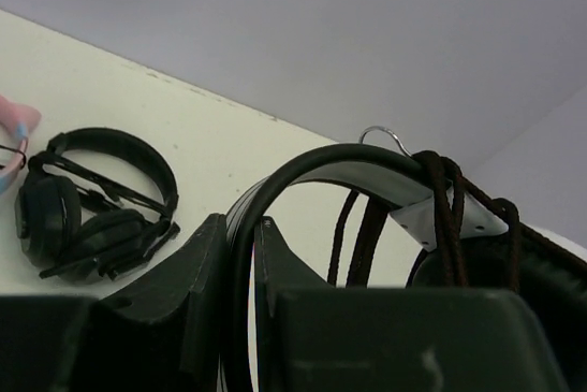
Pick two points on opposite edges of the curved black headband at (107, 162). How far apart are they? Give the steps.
Physical span ≈ 14.6 cm
Opposite edges: (49, 142), (176, 186)
Span in pixels = √((176 - 49)² + (186 - 142)²) = 134 px
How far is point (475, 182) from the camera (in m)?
0.916
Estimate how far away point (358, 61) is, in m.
0.702
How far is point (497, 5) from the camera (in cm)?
64.4
